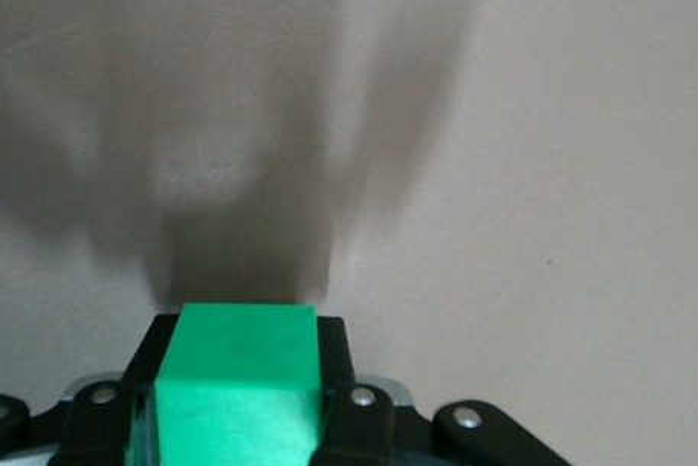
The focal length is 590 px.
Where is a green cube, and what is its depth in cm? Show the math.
Position in the image: (240, 391)
Edge pixels: (155, 407), (319, 407)
Apparent size = 319 - 155 = 164 px
Actual size: about 3.4 cm
Depth = focal length * actual size / apparent size = 590 * 3.4 / 164 = 12.2 cm
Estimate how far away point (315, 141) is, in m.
0.159
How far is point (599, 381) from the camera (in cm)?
19.0
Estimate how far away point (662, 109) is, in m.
0.163
